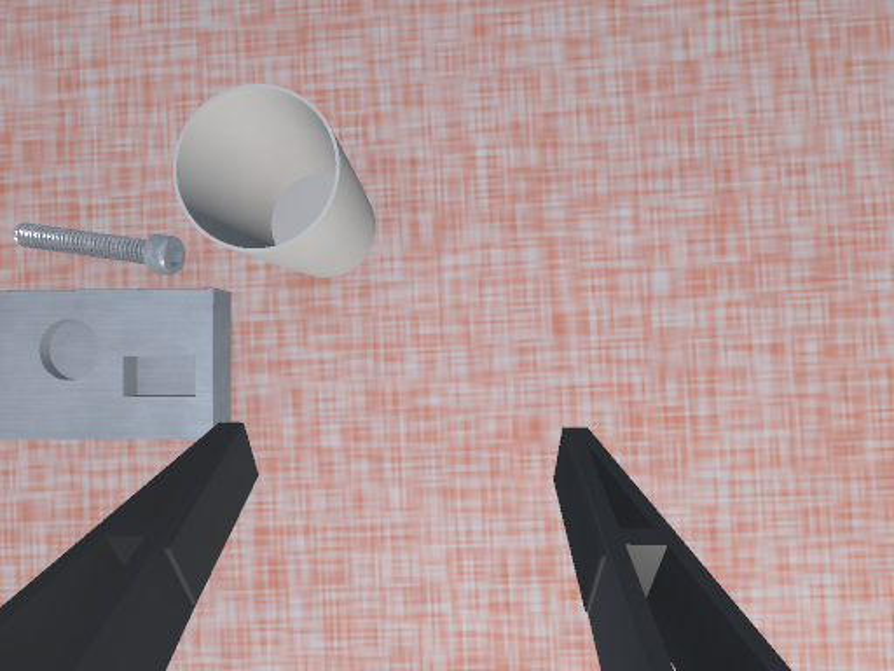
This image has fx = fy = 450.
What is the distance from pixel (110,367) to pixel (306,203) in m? 0.12 meters
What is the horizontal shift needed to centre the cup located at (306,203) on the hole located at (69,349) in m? 0.13 meters
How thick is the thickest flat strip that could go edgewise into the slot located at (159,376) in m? 0.02 meters
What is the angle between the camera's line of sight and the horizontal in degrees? 88°
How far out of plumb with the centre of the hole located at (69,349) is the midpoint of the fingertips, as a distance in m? 0.17 meters
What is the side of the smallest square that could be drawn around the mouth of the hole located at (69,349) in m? 0.03 meters
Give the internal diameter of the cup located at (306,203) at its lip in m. 0.05 meters
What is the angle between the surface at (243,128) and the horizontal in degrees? 88°
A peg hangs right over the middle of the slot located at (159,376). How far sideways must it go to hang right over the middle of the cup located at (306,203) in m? 0.10 meters
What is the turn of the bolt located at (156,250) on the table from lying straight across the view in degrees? 8°
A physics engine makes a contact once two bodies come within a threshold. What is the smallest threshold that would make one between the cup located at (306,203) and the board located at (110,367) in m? 0.03 meters
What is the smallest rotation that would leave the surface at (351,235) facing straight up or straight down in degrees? 88°
